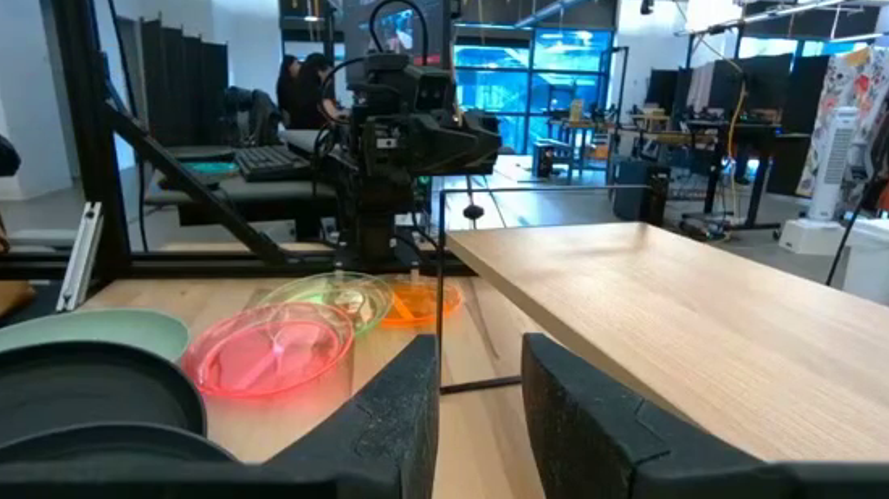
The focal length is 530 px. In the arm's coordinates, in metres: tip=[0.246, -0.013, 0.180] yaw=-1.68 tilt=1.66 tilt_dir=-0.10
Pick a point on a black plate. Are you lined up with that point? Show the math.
Black plate: at (36, 389)
Going straight down, the gripper lands: below the image
Offset right in the image ≈ -0.286 m
Offset up in the image ≈ 0.226 m
Image right, in the arm's axes = (cos(yaw), sin(yaw)) = (cos(-1.68), sin(-1.68)) = (-0.109, -0.994)
Image up, in the arm's axes = (-sin(yaw), cos(yaw)) = (0.994, -0.109)
Move = offset right · image right + offset up · image up = -0.286 · (-0.109, -0.994) + 0.226 · (0.994, -0.109) = (0.256, 0.260) m
New position = tip + move = (0.246, -0.013) + (0.256, 0.260) = (0.502, 0.247) m
Distance to move = √(0.256² + 0.260²) = 0.365 m
Lined up (within 0.02 m)? 0.365 ≥ 0.02, so no
